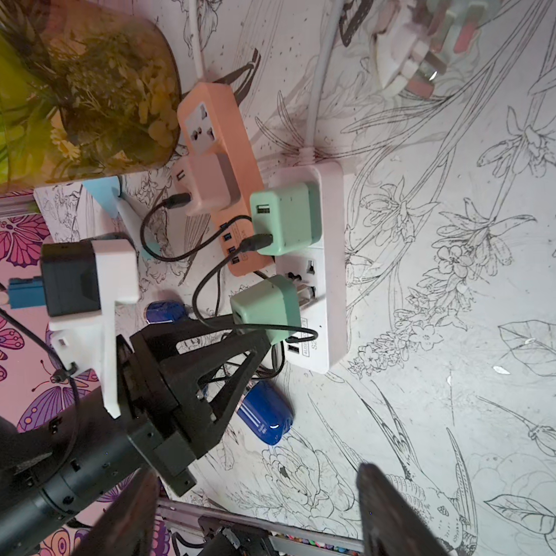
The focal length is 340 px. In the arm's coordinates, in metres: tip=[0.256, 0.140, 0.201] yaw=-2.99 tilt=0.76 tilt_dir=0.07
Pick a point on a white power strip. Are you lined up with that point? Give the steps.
White power strip: pixel (316, 263)
Going straight down, the gripper lands at: (459, 287)
Error right in the picture: about -0.091 m
Error up in the picture: about 0.003 m
Picture right, in the arm's axes = (cos(yaw), sin(yaw)) = (cos(-2.99), sin(-2.99)) = (-0.989, -0.151)
Picture up, in the arm's axes = (-sin(yaw), cos(yaw)) = (0.151, -0.989)
Move = error right * picture right + error up * picture up = -0.091 * (-0.989, -0.151) + 0.003 * (0.151, -0.989) = (0.090, 0.011) m
Goal = tip + move = (0.256, 0.140) + (0.090, 0.011) = (0.346, 0.151) m
Length of the move = sqrt(0.090^2 + 0.011^2) = 0.091 m
Lined up (within 0.02 m)? 0.091 >= 0.02, so no
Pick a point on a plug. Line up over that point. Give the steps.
Plug: pixel (202, 175)
Going straight down, the gripper lands at: (459, 287)
Error right in the picture: about -0.177 m
Error up in the picture: about 0.058 m
Picture right, in the arm's axes = (cos(yaw), sin(yaw)) = (cos(-2.99), sin(-2.99)) = (-0.989, -0.151)
Picture up, in the arm's axes = (-sin(yaw), cos(yaw)) = (0.151, -0.989)
Move = error right * picture right + error up * picture up = -0.177 * (-0.989, -0.151) + 0.058 * (0.151, -0.989) = (0.184, -0.031) m
Goal = tip + move = (0.256, 0.140) + (0.184, -0.031) = (0.440, 0.109) m
Length of the move = sqrt(0.184^2 + (-0.031)^2) = 0.187 m
Lined up to begin with (within 0.02 m)? 0.187 >= 0.02, so no
